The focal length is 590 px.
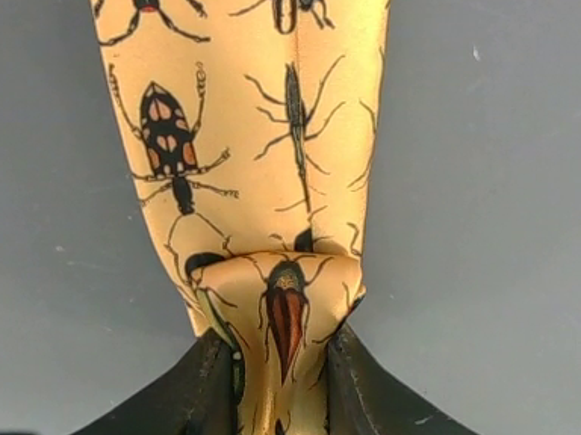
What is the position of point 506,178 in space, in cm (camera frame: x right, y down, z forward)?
(4.7, -0.8, 13.0)

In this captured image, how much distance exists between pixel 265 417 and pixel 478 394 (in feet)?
0.234

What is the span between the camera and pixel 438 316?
151mm

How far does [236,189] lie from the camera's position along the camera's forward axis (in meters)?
0.115

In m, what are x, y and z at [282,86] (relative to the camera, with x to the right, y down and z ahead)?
(-0.002, -0.022, 0.103)

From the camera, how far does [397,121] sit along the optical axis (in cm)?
12.1

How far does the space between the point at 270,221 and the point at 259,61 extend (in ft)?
0.110

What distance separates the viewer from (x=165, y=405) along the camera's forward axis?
0.088 metres

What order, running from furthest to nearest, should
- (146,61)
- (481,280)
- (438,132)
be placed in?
(481,280), (438,132), (146,61)

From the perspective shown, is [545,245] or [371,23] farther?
[545,245]

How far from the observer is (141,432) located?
7.7 centimetres

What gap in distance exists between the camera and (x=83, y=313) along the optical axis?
145mm

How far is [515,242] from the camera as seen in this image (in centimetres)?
13.9

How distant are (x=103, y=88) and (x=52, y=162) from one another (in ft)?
0.068

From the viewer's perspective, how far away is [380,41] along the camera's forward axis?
0.106 meters

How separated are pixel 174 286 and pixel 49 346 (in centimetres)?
4.0

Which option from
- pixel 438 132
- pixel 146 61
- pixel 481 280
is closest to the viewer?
pixel 146 61

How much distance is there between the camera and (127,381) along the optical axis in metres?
0.159

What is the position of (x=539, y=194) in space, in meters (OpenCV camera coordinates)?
(0.055, -0.005, 0.132)

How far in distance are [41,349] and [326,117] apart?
9.8 centimetres

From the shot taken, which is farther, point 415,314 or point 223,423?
point 415,314

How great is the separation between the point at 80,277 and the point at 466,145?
0.092 metres

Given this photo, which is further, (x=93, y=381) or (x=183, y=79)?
(x=93, y=381)
